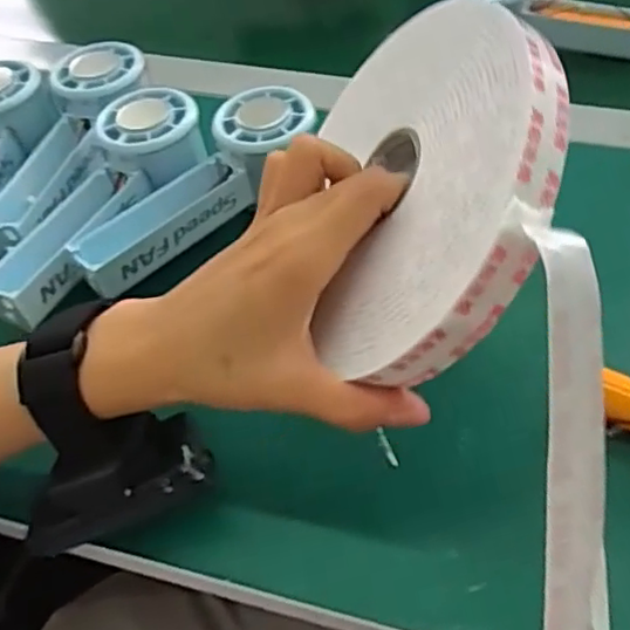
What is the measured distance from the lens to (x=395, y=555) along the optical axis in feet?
1.025

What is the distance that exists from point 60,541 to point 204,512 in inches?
2.23

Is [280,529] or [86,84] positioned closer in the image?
[280,529]

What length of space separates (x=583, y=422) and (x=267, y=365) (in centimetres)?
11.2

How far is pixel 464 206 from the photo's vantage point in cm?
23.6

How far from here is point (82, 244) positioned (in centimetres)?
39.1

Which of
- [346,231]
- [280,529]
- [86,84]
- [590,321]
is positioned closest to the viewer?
[590,321]

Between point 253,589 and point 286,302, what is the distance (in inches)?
4.92

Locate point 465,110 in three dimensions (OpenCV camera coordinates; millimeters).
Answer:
(55, -74, 247)

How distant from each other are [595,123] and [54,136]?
1.138 feet

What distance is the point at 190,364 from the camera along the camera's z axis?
0.284 metres

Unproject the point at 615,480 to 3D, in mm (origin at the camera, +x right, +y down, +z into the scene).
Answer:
(131, 70, 312)

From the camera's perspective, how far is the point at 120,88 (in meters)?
0.445

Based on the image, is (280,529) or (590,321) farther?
(280,529)

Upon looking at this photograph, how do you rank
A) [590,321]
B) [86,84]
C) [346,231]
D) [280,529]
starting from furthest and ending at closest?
[86,84]
[280,529]
[346,231]
[590,321]

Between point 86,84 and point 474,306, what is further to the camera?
point 86,84

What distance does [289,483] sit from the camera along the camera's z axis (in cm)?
34.9

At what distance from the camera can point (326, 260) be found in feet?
0.873

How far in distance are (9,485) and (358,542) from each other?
0.159 meters

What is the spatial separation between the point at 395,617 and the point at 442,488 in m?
0.061

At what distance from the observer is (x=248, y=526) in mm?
336

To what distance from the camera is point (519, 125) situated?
0.219 m

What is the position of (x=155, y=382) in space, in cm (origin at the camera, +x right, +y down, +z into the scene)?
(-5.7, 2.2, 29.0)
